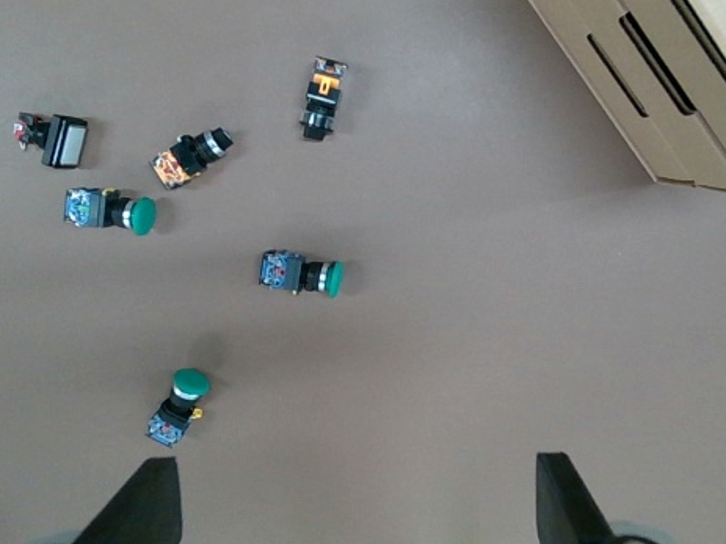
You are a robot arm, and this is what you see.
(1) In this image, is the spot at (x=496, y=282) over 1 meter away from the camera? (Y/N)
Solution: N.
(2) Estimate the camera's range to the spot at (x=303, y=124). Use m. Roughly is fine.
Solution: The camera is 0.59 meters from the spot at (x=303, y=124).
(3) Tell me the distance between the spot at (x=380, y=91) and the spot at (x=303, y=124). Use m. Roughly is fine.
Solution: About 0.08 meters, straight-line.
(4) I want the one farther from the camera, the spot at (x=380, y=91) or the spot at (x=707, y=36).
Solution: It's the spot at (x=380, y=91).
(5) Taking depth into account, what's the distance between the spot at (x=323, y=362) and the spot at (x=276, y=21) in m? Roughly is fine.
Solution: Approximately 0.35 meters.
